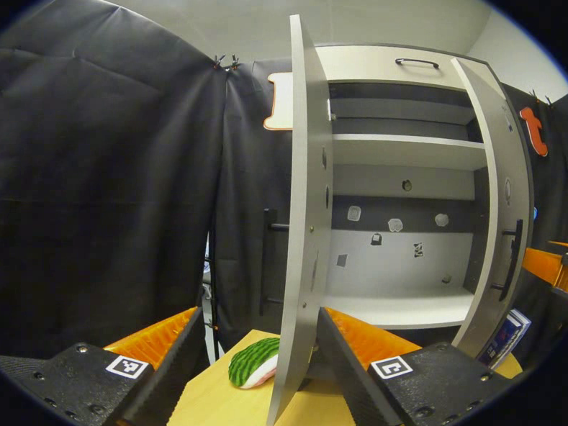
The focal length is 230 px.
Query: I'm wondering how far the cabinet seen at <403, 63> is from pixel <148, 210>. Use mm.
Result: 777mm
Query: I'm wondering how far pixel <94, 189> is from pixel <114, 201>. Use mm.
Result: 62mm
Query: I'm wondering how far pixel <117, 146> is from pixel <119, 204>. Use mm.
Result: 160mm
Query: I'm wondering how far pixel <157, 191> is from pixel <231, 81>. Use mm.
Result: 675mm
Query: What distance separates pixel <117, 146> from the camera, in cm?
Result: 42.2cm
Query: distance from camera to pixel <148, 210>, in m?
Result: 0.524m
